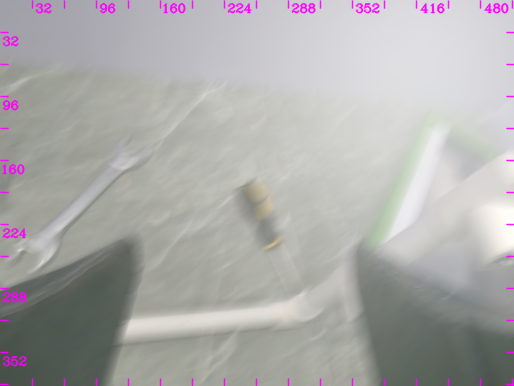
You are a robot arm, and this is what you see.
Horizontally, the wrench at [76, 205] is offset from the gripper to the left.
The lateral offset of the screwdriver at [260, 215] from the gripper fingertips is 7 millimetres to the right.
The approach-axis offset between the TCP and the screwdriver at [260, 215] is 228 millimetres.
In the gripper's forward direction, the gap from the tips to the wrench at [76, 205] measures 201 millimetres.
